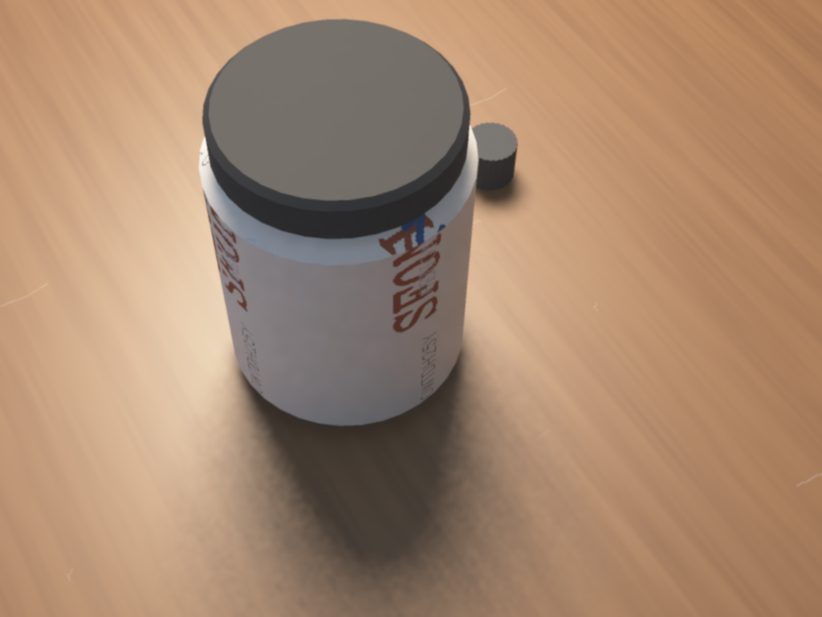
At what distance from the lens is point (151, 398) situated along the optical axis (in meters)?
0.392

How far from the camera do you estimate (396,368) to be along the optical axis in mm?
359

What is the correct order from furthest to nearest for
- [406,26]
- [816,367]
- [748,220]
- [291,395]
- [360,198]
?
[406,26]
[748,220]
[816,367]
[291,395]
[360,198]

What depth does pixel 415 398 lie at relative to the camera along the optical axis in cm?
38.0

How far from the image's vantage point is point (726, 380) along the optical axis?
39.9 centimetres

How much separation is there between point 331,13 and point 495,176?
0.120 meters

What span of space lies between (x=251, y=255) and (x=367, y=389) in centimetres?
6.6

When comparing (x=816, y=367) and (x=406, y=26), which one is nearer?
(x=816, y=367)

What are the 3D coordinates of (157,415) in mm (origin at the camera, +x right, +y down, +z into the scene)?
(-83, 35, 388)

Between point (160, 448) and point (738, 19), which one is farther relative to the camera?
point (738, 19)

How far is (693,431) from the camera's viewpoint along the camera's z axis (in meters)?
0.387

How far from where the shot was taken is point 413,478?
37.6 centimetres

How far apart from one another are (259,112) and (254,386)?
10.5 centimetres

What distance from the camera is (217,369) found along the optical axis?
0.399m

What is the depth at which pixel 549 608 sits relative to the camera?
0.351m

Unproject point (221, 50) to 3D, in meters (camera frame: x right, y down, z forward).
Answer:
(-0.079, -0.107, 0.490)

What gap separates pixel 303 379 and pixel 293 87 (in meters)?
0.091

